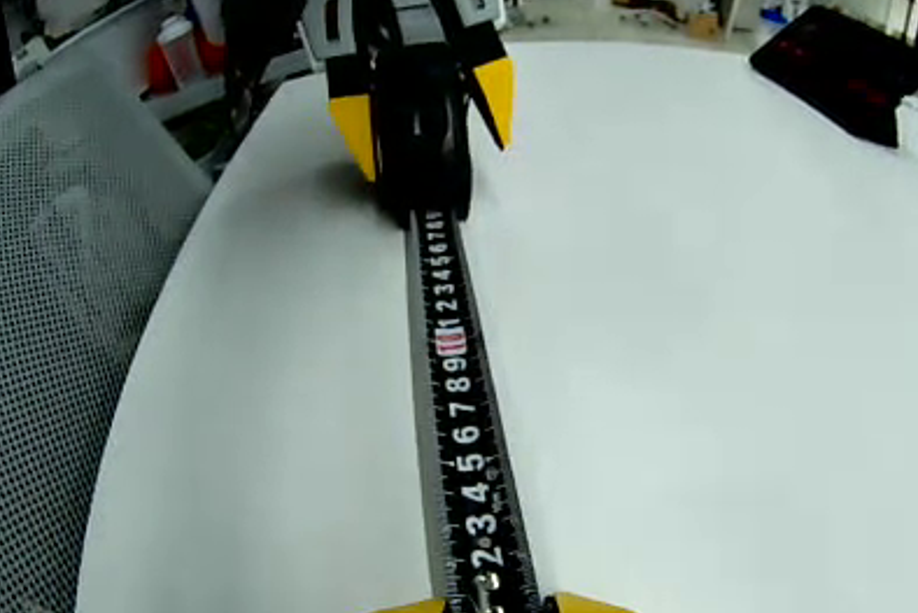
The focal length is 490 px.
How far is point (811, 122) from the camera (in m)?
0.351
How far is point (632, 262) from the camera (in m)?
0.215
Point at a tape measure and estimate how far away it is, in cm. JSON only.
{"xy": [476, 525], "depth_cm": 13.4}
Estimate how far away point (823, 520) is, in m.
0.129
